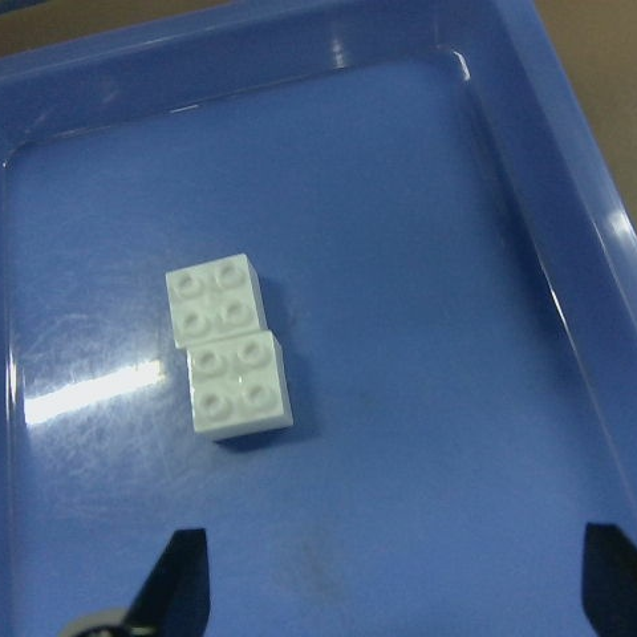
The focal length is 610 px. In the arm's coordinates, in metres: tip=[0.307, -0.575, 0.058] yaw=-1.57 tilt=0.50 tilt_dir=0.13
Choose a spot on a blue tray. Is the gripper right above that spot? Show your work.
Blue tray: pixel (498, 394)
Spot straight below the gripper: (395, 551)
Offset right in the picture ≈ 0.041 m
Offset up in the picture ≈ 0.054 m
Picture right, in the arm's axes = (cos(yaw), sin(yaw)) = (cos(-1.57), sin(-1.57)) = (0.001, -1.000)
Picture up, in the arm's axes = (-sin(yaw), cos(yaw)) = (1.000, 0.001)
Move = offset right × picture right + offset up × picture up = 0.041 × (0.001, -1.000) + 0.054 × (1.000, 0.001) = (0.054, -0.041) m
New position = tip + move = (0.307, -0.575) + (0.054, -0.041) = (0.361, -0.616) m
Distance to move = √(0.054² + (-0.041)²) = 0.068 m
Lined up (within 0.02 m)? 0.068 ≥ 0.02, so no
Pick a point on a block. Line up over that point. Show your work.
Block: pixel (239, 390)
Spot straight below the gripper: (395, 551)
Offset right in the picture ≈ -0.052 m
Offset up in the picture ≈ 0.053 m
Picture right, in the arm's axes = (cos(yaw), sin(yaw)) = (cos(-1.57), sin(-1.57)) = (0.001, -1.000)
Picture up, in the arm's axes = (-sin(yaw), cos(yaw)) = (1.000, 0.001)
Move = offset right × picture right + offset up × picture up = -0.052 × (0.001, -1.000) + 0.053 × (1.000, 0.001) = (0.053, 0.052) m
New position = tip + move = (0.307, -0.575) + (0.053, 0.052) = (0.360, -0.523) m
Distance to move = √(0.053² + 0.052²) = 0.074 m
Lined up before moving (within 0.02 m)? 0.074 ≥ 0.02, so no
